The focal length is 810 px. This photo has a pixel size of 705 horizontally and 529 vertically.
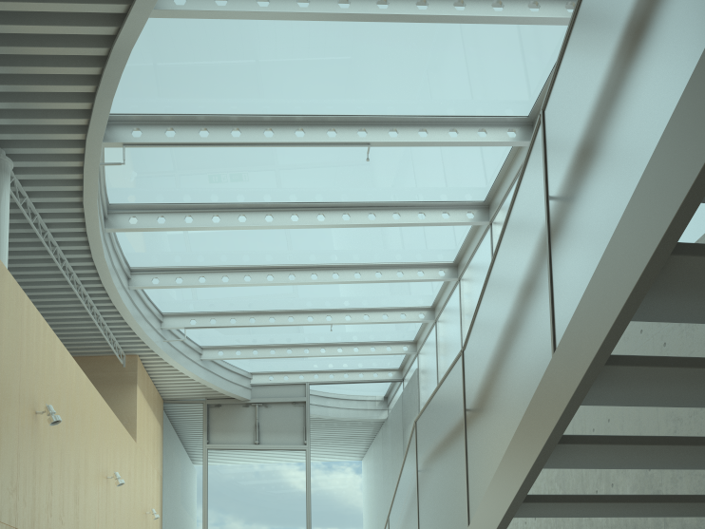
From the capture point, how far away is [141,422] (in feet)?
43.2

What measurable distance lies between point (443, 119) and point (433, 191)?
56.6 inches

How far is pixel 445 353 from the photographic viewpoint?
12.6m

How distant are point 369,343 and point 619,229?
41.3 feet

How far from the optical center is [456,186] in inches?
394

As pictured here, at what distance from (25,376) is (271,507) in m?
8.85

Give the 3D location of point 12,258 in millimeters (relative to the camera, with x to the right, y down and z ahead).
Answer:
(-3776, -13, 9756)

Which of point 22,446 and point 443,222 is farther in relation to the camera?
point 443,222

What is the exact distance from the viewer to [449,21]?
7153 millimetres

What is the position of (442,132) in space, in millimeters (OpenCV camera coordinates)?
(895, -1227, 8760)

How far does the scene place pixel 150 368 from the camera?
14.0 m

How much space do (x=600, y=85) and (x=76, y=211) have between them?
22.9ft

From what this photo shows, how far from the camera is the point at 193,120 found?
334 inches

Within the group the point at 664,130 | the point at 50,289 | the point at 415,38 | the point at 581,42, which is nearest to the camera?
the point at 664,130

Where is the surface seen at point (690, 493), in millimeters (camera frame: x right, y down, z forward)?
(2100, 1344, 4766)

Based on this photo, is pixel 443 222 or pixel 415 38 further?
pixel 443 222

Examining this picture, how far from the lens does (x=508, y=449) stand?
3420 millimetres

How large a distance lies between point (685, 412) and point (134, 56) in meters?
5.29

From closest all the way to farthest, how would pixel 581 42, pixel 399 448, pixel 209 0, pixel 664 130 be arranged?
pixel 664 130 → pixel 581 42 → pixel 209 0 → pixel 399 448

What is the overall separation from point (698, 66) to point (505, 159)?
7458mm

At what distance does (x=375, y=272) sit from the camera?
38.9 ft

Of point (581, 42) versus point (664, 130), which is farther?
point (581, 42)

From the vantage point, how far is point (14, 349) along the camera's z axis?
703 cm
